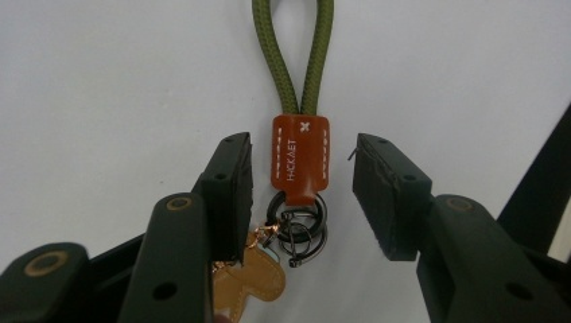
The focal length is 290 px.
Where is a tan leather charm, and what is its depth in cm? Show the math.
Position in the image: (256, 279)
Endpoints: (227, 307), (270, 257)
Span in pixels = √((270 - 227)² + (307 - 257)²) = 66 px
Real span ≈ 3.2 cm
Depth = focal length × real span / span in pixels = 290 × 3.2 / 66 = 14.1 cm
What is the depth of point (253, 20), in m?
0.118
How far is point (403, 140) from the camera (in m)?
0.142
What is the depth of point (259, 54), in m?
0.126
